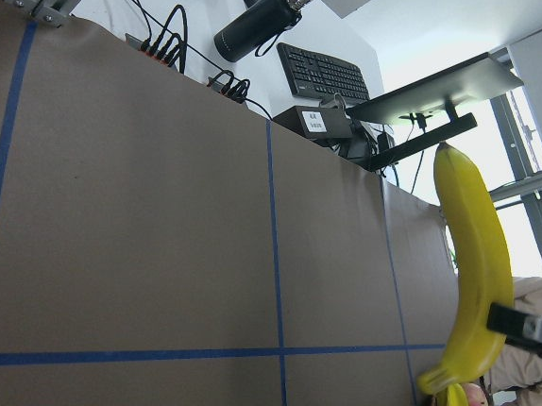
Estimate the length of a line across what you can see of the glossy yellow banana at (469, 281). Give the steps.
Actual size ≈ 17.9 cm
Opposite edges: (462, 381), (478, 170)
Apparent size = √((478 − 462)² + (381 − 170)²) = 212 px
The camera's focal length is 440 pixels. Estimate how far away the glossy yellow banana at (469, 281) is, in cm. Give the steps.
Depth = focal length × actual size ÷ apparent size = 440 × 17.9 ÷ 212 = 37.2 cm
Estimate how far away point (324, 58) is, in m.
1.290
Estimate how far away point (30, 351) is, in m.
0.396
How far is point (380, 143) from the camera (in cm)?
137.3
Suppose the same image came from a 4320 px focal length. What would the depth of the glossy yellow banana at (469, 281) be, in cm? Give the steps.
Depth = focal length × actual size ÷ apparent size = 4320 × 17.9 ÷ 212 = 364.8 cm
